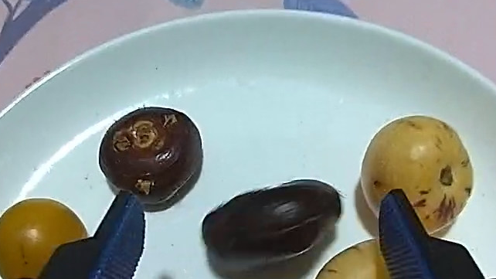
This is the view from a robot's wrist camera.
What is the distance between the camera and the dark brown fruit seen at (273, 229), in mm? 143
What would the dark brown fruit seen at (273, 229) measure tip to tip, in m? 0.047
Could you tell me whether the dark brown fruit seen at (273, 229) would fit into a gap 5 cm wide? Yes.
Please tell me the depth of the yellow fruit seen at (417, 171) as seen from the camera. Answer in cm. 14.4
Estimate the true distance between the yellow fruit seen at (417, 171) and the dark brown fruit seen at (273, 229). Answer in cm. 4.9
